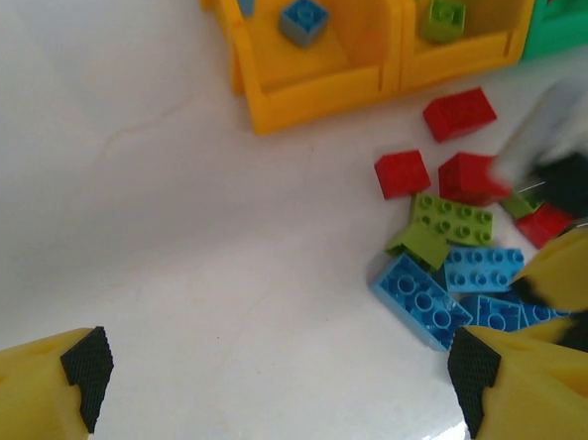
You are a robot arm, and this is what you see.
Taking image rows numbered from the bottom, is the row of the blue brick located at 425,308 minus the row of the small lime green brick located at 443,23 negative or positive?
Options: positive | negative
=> negative
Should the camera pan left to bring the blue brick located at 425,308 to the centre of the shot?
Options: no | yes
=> no
